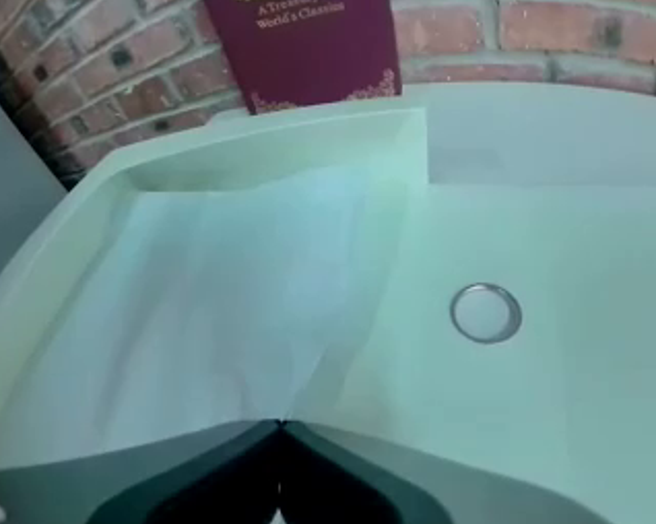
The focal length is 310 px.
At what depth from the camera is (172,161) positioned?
0.176 m

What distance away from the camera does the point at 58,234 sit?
0.153 metres

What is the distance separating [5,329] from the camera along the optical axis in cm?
12.4

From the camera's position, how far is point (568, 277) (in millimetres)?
126

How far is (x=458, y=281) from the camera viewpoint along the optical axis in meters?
0.136

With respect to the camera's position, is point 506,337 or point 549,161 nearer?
point 506,337

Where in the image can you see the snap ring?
(487, 312)

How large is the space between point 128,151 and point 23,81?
0.463m

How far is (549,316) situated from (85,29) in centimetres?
54.0

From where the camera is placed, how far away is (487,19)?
0.743 ft

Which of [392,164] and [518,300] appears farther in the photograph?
[392,164]

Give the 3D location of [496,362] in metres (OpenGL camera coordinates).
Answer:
(0.065, -0.038, -0.111)

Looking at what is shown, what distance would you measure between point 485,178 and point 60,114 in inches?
24.67

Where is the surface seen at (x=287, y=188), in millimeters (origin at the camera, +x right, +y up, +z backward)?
(-24, 45, -188)

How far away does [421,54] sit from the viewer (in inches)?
10.50

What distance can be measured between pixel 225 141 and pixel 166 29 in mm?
262

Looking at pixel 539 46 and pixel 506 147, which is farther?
pixel 539 46

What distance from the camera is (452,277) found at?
0.138 metres
